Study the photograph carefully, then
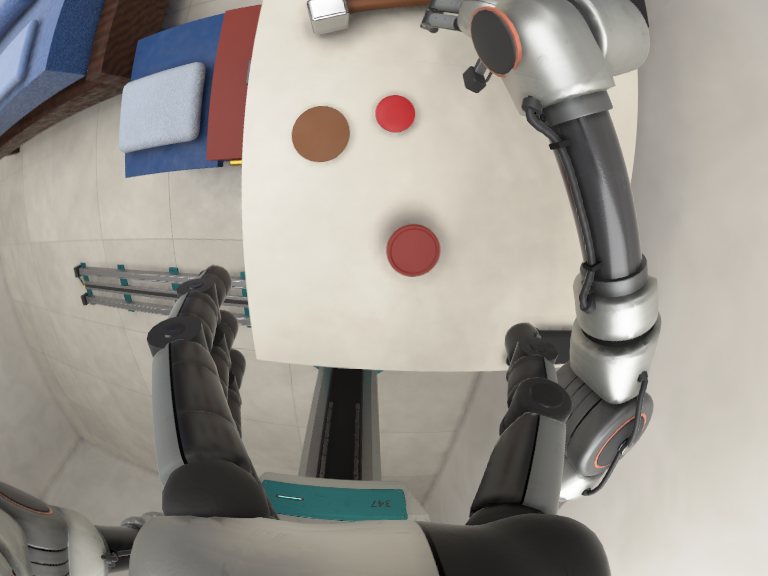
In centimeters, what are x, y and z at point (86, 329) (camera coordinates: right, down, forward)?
(-222.8, 31.1, 133.6)

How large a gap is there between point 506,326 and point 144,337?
1951 mm

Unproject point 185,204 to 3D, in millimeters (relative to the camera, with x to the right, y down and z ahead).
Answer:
(-924, -389, 1094)

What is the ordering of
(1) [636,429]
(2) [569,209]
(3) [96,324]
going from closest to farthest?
1. (1) [636,429]
2. (2) [569,209]
3. (3) [96,324]

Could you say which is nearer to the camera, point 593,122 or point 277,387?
point 593,122

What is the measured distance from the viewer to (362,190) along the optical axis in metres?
0.43

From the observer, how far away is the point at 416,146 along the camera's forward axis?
1.337ft

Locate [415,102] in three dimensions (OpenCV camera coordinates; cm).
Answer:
(4.8, -28.3, 37.9)

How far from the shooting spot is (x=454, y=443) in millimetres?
1755

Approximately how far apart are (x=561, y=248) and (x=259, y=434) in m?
2.04

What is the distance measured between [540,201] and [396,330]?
35.5 centimetres

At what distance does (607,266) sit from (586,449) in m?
0.15

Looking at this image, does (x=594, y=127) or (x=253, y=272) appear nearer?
(x=594, y=127)

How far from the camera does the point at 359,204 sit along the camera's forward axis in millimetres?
441

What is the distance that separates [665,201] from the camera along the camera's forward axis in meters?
0.44

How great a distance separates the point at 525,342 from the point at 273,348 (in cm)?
52.0

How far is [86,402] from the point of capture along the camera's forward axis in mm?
1674

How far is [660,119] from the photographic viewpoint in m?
0.40

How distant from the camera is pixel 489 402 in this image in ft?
4.45

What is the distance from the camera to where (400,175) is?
425 millimetres

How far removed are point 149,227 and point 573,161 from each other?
1648 mm

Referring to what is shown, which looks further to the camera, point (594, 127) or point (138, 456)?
point (138, 456)

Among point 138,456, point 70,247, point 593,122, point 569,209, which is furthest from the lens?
point 138,456
